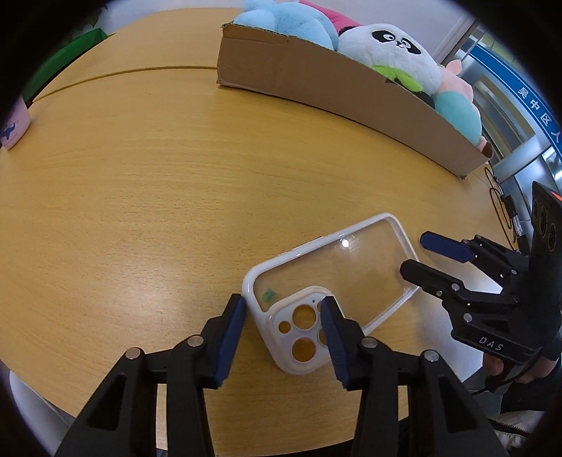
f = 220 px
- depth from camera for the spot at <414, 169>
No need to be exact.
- 0.27 metres.
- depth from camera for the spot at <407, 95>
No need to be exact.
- 0.20 metres.
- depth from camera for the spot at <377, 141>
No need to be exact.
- 0.26 metres.
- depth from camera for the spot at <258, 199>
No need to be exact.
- 0.17 metres.
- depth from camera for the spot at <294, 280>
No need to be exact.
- 0.16 metres.
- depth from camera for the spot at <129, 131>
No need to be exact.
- 0.16 metres.
